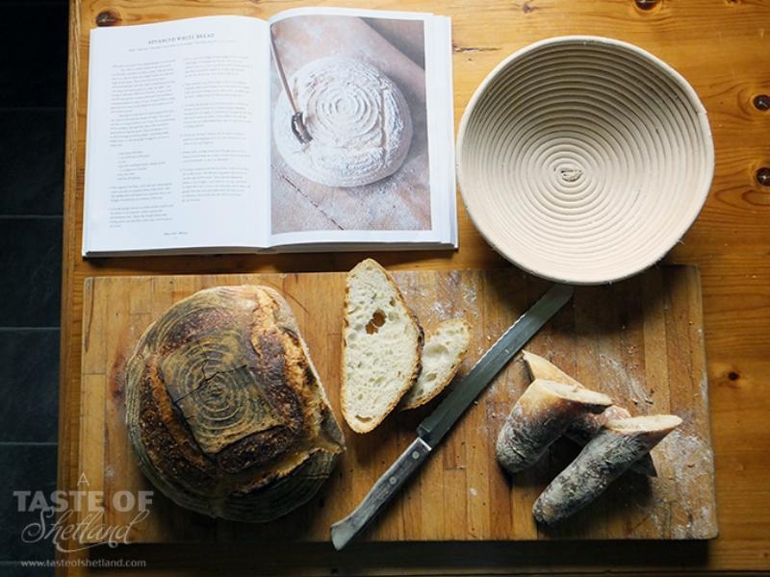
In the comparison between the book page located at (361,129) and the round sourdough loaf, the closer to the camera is the round sourdough loaf.
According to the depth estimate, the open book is 101.2cm from the camera.
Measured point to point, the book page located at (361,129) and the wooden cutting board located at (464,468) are 35.9cm apart.
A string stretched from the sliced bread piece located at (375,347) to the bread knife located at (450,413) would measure 9.7cm.
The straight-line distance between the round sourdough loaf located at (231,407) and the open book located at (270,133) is 30.1cm.
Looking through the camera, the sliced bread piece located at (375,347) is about 95.1cm away.
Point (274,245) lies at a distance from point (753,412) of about 50.5cm.
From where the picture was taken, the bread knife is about 95.3cm away.
